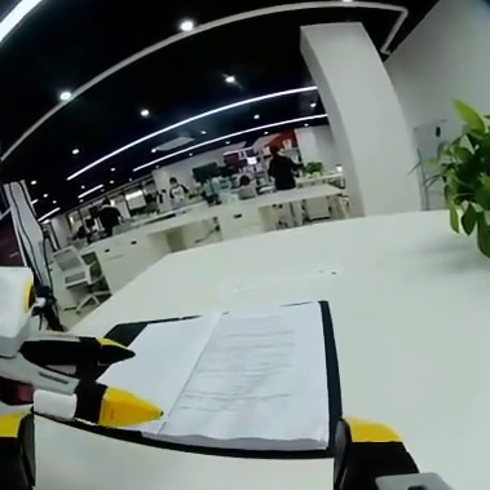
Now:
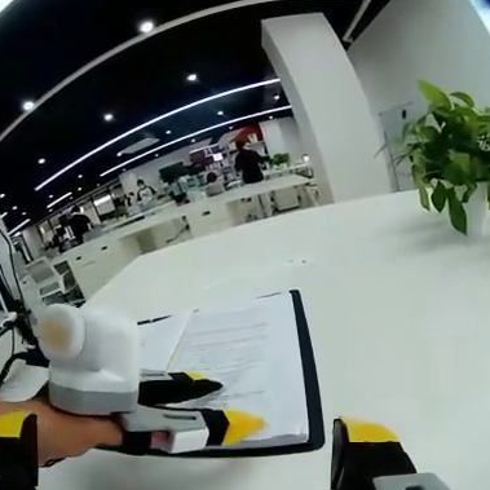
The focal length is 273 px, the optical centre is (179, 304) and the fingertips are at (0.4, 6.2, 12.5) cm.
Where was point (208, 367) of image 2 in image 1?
[236, 369]
